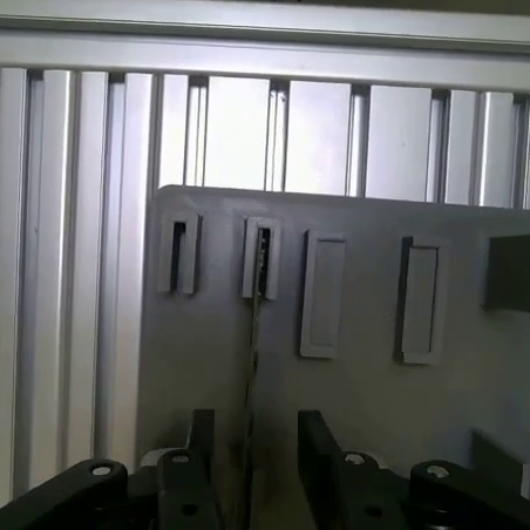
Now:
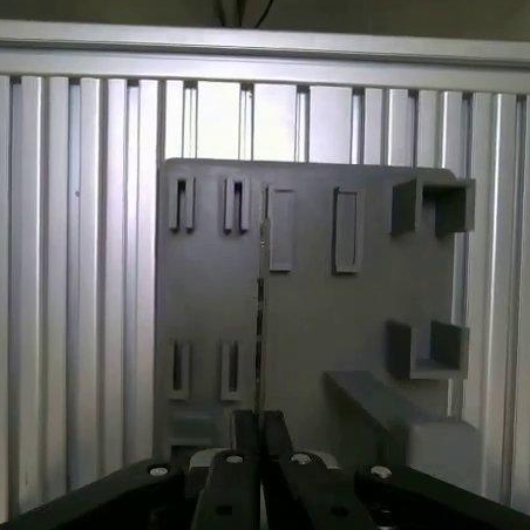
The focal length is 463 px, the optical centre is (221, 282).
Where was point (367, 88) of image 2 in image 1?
[454, 90]
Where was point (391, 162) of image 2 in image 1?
[484, 198]
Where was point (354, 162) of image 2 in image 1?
[431, 196]
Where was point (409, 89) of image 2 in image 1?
[516, 93]
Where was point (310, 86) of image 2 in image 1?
[370, 85]
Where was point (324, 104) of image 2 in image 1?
[390, 112]
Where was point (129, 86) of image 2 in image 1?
[111, 81]
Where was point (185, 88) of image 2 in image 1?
[191, 86]
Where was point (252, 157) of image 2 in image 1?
[284, 186]
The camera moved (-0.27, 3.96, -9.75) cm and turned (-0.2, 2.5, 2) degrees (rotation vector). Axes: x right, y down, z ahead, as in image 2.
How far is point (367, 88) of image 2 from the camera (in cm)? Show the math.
Match in image 1: (454, 90)
Lens distortion: small
Corrected for the turn = (454, 90) rotated by (0.2, -2.5, -2) degrees = (423, 84)
Disparity in x = 423 - 367 = 56 px
Pixels from centre = 423 - 221 = 202 px
Depth = (focal length × move right - pixels from centre × move ahead) / disparity = (463 × (-0.27) - 202 × (-9.75)) / 56 = (-125.01 - (-1969.5)) / 56 = 1844.49 / 56 = 32.9 cm
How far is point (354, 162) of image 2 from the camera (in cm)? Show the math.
Match in image 1: (431, 196)
Lens distortion: small
Corrected for the turn = (431, 196) rotated by (0.2, -2.5, -2) degrees = (404, 189)
Disparity in x = 404 - 354 = 50 px
Pixels from centre = 404 - 221 = 183 px
Depth = (focal length × move right - pixels from centre × move ahead) / disparity = (463 × (-0.27) - 183 × (-9.75)) / 50 = (-125.01 - (-1784.25)) / 50 = 1659.24 / 50 = 33.2 cm
